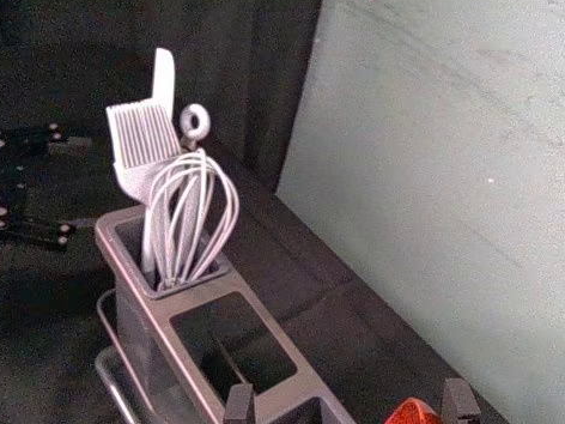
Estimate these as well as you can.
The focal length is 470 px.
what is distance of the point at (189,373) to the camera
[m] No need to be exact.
0.23 m.
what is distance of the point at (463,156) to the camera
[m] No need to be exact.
0.71 m.
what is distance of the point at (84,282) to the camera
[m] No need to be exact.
0.45 m.
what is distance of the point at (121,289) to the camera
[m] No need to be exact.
0.31 m.
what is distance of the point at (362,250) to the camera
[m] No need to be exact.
0.95 m.
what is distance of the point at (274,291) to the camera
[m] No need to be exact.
0.49 m.
